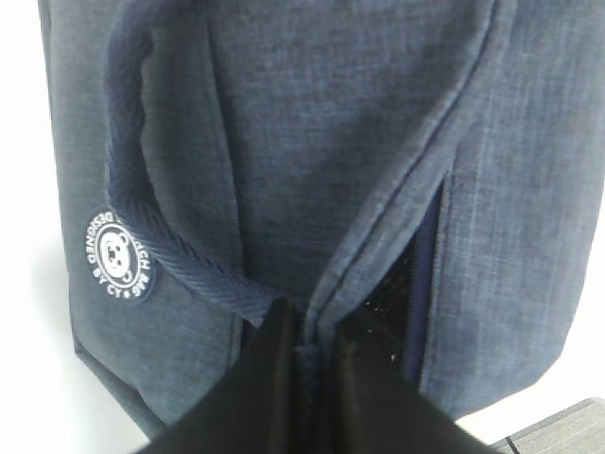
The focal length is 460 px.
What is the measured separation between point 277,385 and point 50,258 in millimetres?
186

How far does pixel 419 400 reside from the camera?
0.249 feet

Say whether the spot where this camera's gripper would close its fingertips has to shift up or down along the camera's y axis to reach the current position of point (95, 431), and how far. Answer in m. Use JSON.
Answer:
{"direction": "down", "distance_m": 0.079}

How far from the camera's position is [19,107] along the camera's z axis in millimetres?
215

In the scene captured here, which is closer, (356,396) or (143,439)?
(356,396)

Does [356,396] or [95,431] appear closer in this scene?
[356,396]

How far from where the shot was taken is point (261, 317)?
0.115 m

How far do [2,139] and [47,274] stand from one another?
66mm

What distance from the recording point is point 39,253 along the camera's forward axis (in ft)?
0.737

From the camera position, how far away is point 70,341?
23.5cm

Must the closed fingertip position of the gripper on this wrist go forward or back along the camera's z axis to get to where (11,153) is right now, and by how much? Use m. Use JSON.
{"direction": "forward", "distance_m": 0.095}

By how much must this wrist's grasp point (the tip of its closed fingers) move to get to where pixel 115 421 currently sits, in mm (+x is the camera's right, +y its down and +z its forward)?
(-102, 76, 129)

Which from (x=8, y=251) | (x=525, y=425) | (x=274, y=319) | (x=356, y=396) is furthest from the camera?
(x=525, y=425)

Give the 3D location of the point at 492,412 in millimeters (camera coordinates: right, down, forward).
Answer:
(157, 165, 386)

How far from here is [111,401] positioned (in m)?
0.247

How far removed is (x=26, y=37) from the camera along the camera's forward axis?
0.213 m

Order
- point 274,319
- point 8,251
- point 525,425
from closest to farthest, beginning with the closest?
point 274,319, point 8,251, point 525,425

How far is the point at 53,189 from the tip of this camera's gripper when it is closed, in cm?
16.7

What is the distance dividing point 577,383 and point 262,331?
0.448 meters

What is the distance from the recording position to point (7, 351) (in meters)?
0.223

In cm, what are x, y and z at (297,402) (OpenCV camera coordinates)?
(-0.1, 3.8, 9.4)

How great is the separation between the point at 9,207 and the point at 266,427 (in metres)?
0.201

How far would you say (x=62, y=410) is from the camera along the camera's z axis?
0.777 ft

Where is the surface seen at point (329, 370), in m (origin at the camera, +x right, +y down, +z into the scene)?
(0.005, 0.032, 0.095)

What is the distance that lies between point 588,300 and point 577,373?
6.9 centimetres

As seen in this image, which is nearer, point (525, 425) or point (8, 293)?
point (8, 293)
